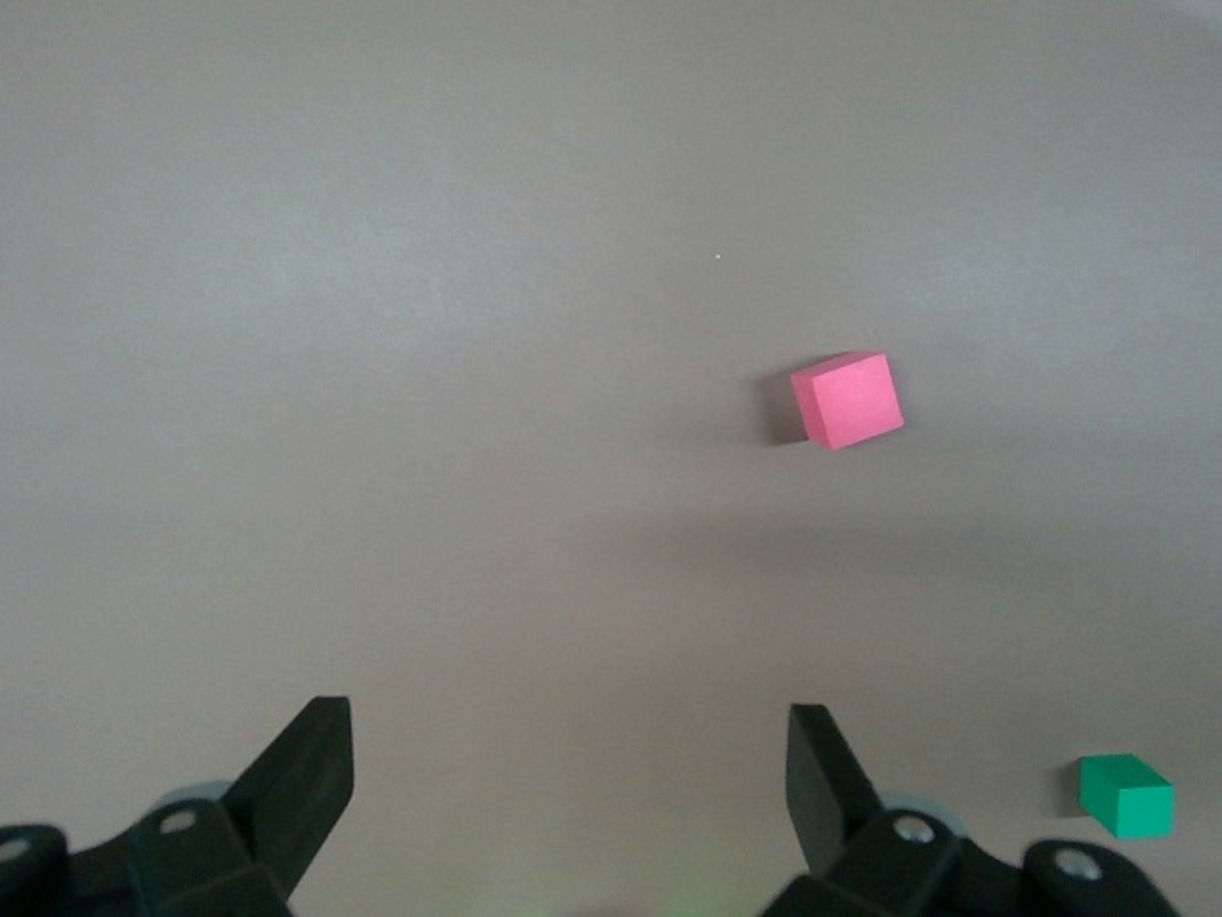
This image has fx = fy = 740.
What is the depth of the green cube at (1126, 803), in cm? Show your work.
True span ≈ 7.2 cm
Opposite edges: (1126, 755), (1126, 837)
Span in pixels = 837 − 755 = 82 px
Distance from the camera = focal length × true span ÷ span in pixels = 740 × 7.2 ÷ 82 = 65.0 cm
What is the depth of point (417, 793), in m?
0.677
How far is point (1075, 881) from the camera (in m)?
0.092
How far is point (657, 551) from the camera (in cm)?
64.4
